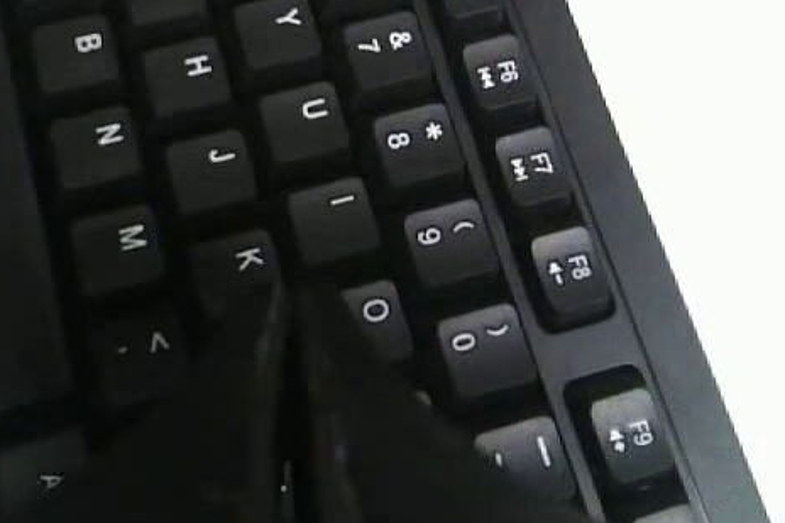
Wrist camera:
Question: What's the horizontal offset of the keyboard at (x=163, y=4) from the tool tip in this view, in inches? Just the number. Count right as positive.
Answer: -0.9

